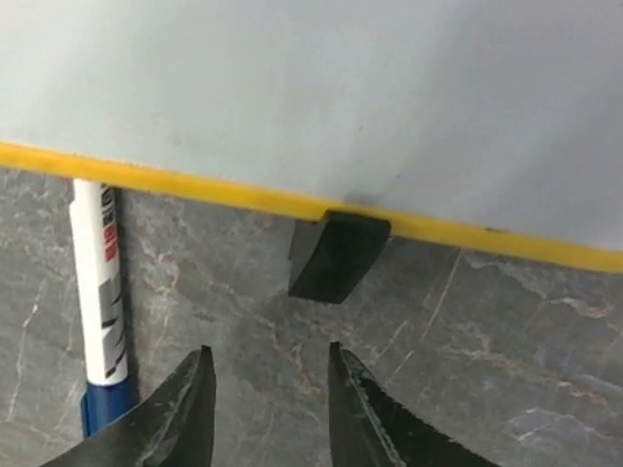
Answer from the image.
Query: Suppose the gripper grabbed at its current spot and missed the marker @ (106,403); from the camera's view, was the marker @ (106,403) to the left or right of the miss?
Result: Left
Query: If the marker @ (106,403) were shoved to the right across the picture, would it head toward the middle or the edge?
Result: The middle
